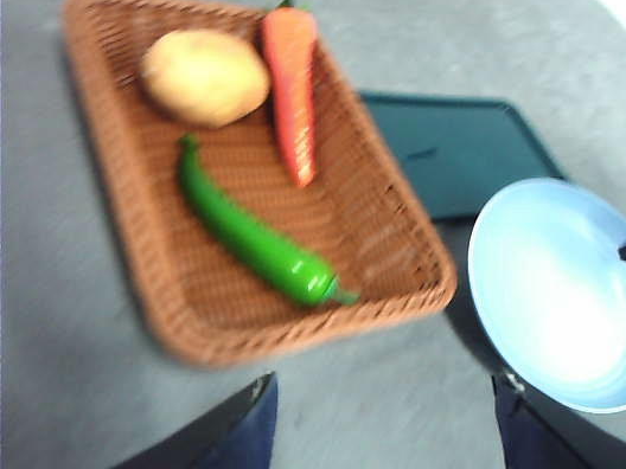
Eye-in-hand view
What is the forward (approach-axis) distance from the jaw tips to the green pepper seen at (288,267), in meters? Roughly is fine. 0.21
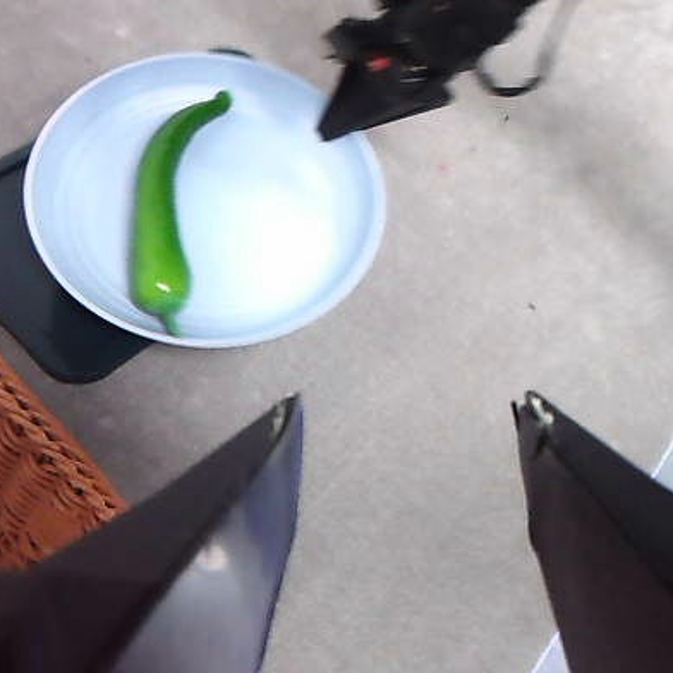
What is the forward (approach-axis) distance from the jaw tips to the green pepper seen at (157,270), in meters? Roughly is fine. 0.33
